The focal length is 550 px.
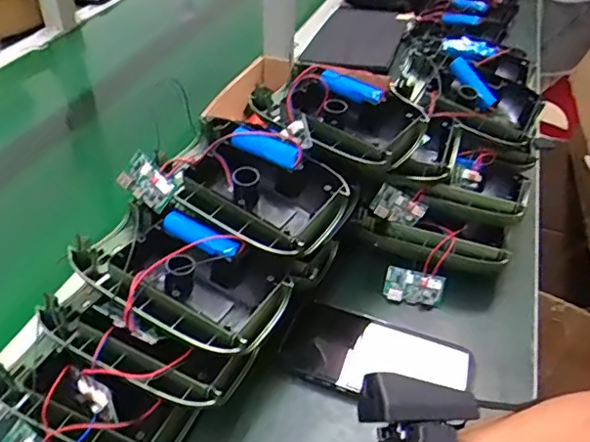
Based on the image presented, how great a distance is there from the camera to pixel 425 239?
1.759 ft

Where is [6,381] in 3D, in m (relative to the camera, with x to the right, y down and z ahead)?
(-0.219, 0.122, 0.415)

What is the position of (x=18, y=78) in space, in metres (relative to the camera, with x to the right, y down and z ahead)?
(-0.520, -0.267, 1.026)

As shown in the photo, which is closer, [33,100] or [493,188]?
[493,188]

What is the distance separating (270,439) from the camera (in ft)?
1.38

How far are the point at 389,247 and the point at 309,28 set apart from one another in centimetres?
82.0

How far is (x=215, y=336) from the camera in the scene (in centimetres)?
37.2

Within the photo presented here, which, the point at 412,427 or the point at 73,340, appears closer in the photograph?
the point at 412,427

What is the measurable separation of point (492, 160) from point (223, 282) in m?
0.32

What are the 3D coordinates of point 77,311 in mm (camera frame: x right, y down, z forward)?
(-172, 72, 433)

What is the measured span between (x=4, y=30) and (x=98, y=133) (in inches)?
10.25

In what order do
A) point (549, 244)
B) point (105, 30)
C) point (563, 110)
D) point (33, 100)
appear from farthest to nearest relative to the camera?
point (105, 30)
point (563, 110)
point (549, 244)
point (33, 100)

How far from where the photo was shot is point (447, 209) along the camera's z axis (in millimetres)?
545

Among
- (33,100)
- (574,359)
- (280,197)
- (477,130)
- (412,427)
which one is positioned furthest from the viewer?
(33,100)

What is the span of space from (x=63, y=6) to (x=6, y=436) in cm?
83.2

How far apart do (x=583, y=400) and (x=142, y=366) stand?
0.32 m

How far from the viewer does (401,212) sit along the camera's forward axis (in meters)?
0.54

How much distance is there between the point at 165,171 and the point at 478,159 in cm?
32.8

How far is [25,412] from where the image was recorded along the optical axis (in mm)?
408

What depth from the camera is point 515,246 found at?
23.08 inches

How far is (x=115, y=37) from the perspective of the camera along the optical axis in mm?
1816

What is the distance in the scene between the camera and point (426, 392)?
0.34 meters

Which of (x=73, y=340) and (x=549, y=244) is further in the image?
(x=549, y=244)
